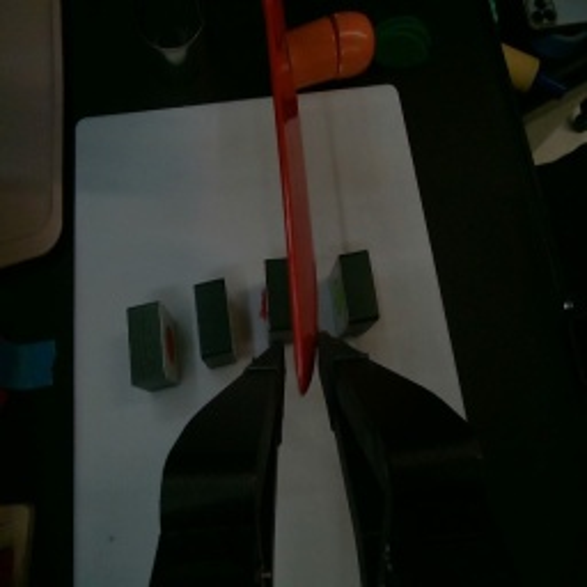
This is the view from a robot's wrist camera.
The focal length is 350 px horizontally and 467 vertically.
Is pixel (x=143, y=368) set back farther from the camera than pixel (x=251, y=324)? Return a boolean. False
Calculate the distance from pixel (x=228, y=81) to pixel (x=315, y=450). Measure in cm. 21.2 centimeters
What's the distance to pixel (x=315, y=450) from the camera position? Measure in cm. 22.0 centimeters
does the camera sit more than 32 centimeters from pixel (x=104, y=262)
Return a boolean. False
